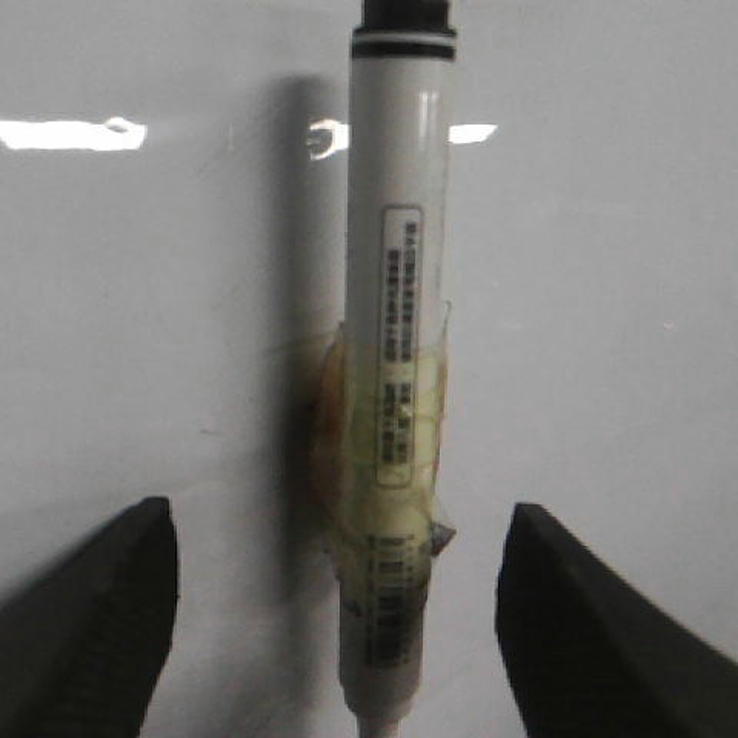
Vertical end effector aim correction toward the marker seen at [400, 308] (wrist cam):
up
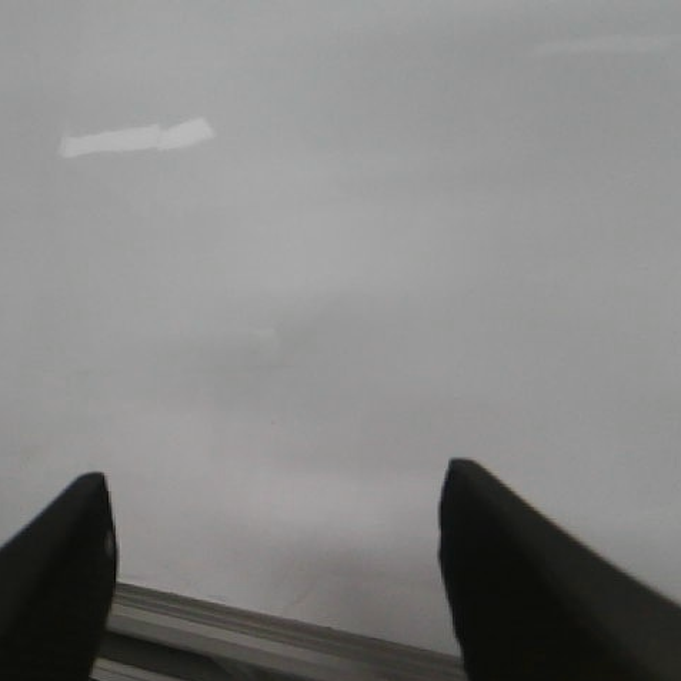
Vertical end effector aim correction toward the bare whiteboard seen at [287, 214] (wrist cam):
up
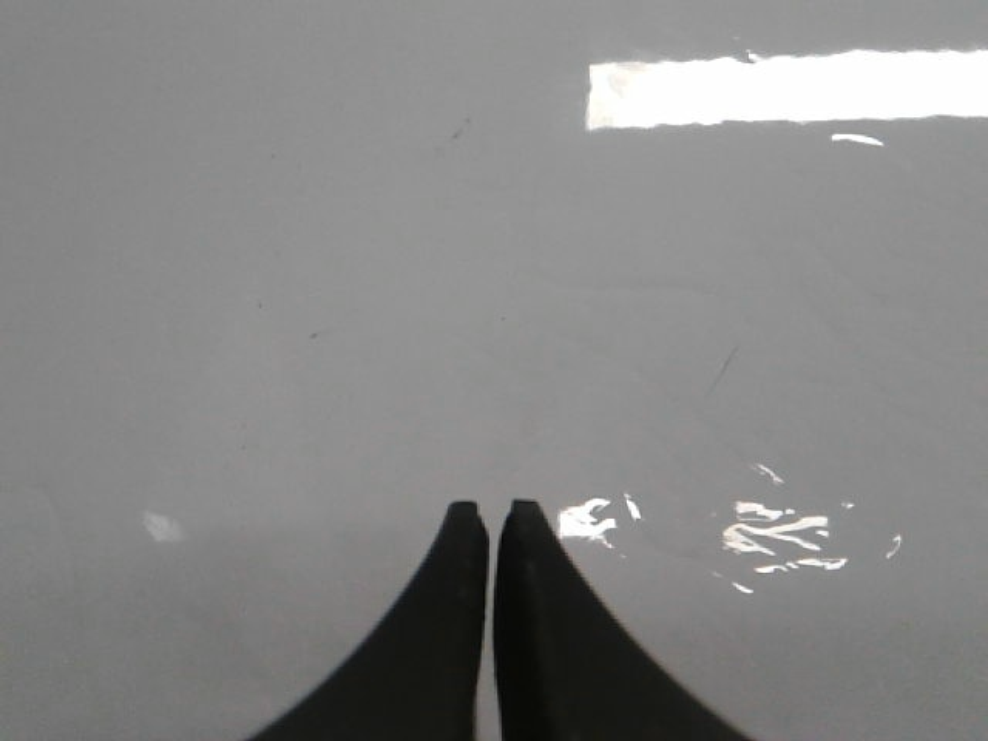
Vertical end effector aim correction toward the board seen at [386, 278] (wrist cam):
up
